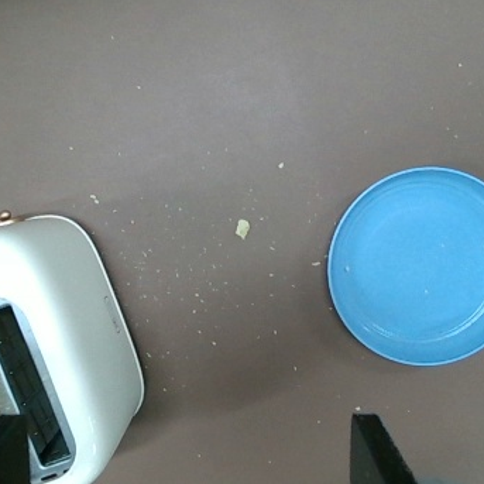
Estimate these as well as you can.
Query: How far should the hand move laterally to line up with the toaster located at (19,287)? Use centimeters. A rough figure will do. Count right as positive.
Result: -15
Query: Tell me how much farther the gripper must advance to line up with the toaster. Use centimeters. A rough figure will do.
Result: 25
Query: How should I move, left or right, to get my gripper in line with the blue plate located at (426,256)?
Result: right
Query: How far forward is the blue plate, measured from the fingertips along where the gripper points? Use centimeters. A rough figure will do.
Result: 39
